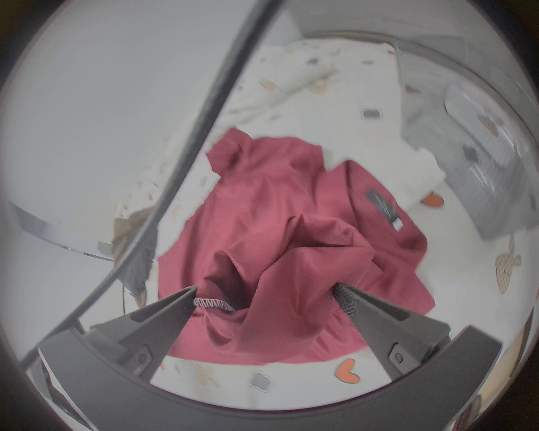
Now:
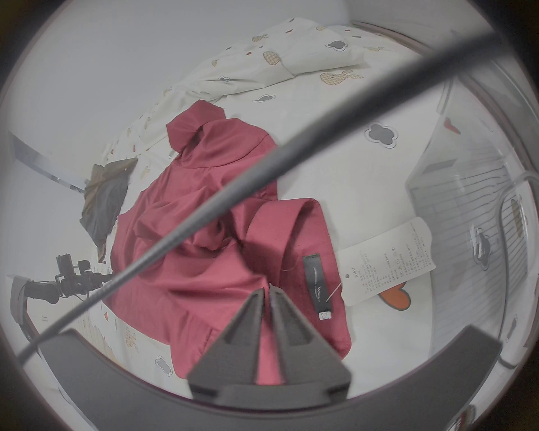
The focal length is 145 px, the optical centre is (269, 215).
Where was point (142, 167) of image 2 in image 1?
[170, 206]
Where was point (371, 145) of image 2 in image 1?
[368, 121]
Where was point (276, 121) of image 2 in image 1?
[295, 129]
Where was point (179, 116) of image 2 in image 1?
[216, 143]
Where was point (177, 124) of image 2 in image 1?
[218, 149]
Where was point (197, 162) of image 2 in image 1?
[243, 175]
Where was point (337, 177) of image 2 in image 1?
[358, 147]
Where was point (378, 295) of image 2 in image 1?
[421, 202]
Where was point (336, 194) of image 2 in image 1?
[363, 156]
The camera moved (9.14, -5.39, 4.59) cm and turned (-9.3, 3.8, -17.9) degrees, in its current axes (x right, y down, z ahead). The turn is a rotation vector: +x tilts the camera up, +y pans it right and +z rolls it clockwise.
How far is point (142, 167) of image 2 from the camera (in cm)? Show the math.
Same point in image 1: (170, 206)
Lens distortion: too large to triangulate
Depth ≈ 43.6 cm
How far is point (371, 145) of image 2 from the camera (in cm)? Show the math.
Same point in image 1: (368, 121)
Lens distortion: too large to triangulate
Depth ≈ 14.7 cm
